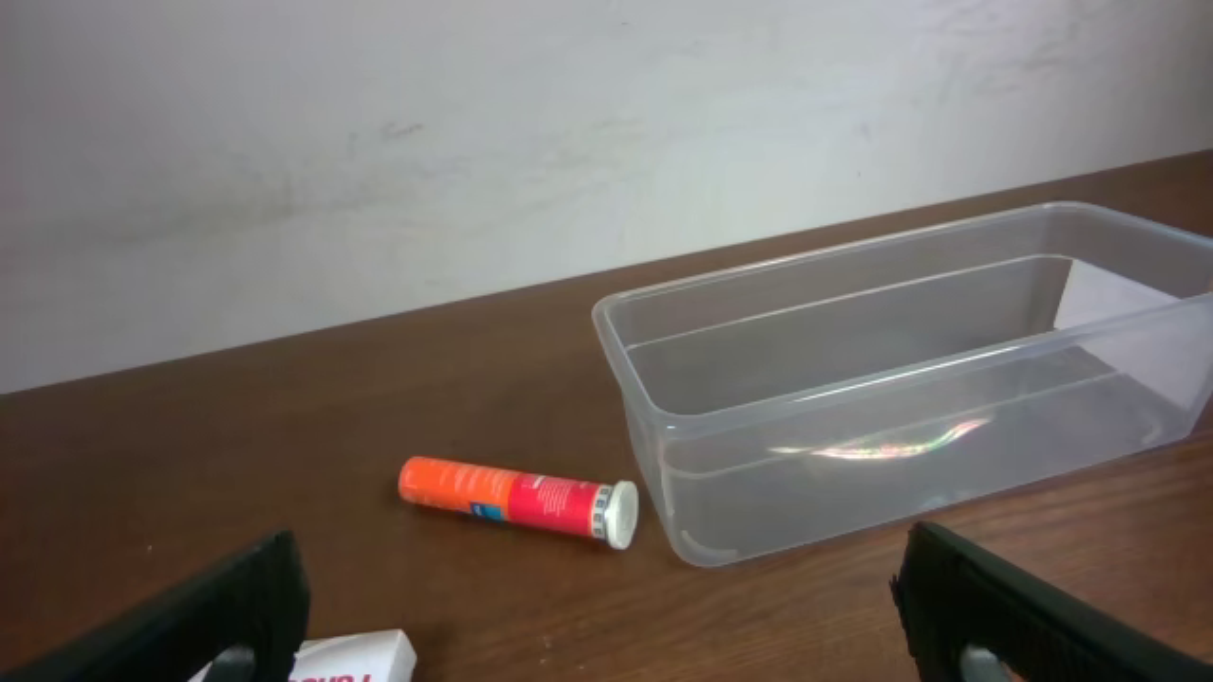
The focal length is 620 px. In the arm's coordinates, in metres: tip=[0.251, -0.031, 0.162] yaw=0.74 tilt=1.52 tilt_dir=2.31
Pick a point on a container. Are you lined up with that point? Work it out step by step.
Container: at (869, 379)
Spot straight below the gripper: below the picture
Error right in the picture ≈ 0.105 m
Error up in the picture ≈ 0.158 m
Picture right, in the arm's axes = (cos(yaw), sin(yaw)) = (cos(0.74), sin(0.74)) = (0.738, 0.674)
Picture up, in the arm's axes = (-sin(yaw), cos(yaw)) = (-0.674, 0.738)
Move = error right * picture right + error up * picture up = 0.105 * (0.738, 0.674) + 0.158 * (-0.674, 0.738) = (-0.029, 0.187) m
New position = tip + move = (0.251, -0.031) + (-0.029, 0.187) = (0.222, 0.156) m
Length of the move = sqrt((-0.029)^2 + 0.187^2) = 0.189 m
Lined up (within 0.02 m)? 0.189 >= 0.02, so no
